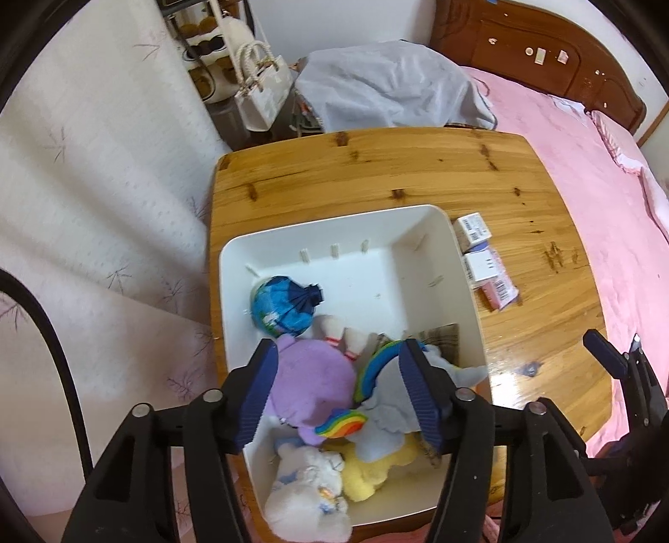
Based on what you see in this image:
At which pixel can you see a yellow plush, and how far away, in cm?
(369, 473), 19.1 cm

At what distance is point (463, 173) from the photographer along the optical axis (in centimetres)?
37.1

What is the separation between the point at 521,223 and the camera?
1.046ft

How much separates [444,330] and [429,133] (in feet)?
1.196

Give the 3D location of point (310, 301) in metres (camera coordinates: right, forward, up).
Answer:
(-0.027, 0.288, -0.033)

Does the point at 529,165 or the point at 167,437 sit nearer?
the point at 167,437

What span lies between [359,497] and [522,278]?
1.134ft

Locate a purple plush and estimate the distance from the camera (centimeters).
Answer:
(310, 384), 23.7 centimeters

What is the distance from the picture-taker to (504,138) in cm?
36.2

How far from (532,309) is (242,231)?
441 millimetres

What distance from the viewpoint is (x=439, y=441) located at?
63 millimetres

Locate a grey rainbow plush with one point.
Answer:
(395, 410)

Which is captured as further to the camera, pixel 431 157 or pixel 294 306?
pixel 431 157

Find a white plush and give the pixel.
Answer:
[310, 498]

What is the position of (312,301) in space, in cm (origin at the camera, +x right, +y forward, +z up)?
(-2.4, 28.9, -3.4)

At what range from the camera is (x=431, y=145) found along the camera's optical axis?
405mm

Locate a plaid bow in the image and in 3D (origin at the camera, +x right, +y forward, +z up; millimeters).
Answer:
[441,336], at (117, 261, -71)

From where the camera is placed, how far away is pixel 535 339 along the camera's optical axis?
10.67 inches

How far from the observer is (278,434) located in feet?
0.793

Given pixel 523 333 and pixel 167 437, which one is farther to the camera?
pixel 523 333

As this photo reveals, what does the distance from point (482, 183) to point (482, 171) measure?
0.089ft

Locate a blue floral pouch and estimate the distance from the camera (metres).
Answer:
(285, 306), 0.276 metres

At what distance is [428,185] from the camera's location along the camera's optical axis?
1.261 ft
